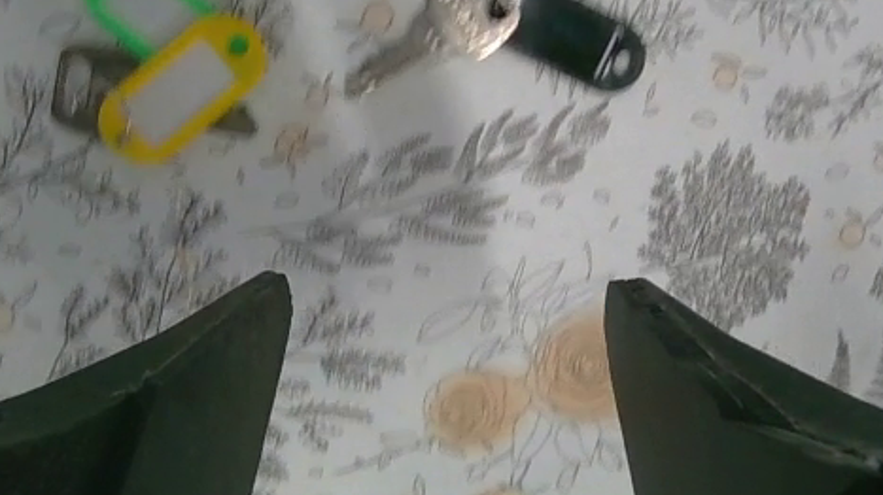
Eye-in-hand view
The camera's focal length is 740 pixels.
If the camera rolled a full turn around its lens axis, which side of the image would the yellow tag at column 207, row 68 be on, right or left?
left

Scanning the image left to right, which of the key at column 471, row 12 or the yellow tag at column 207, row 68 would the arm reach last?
the key

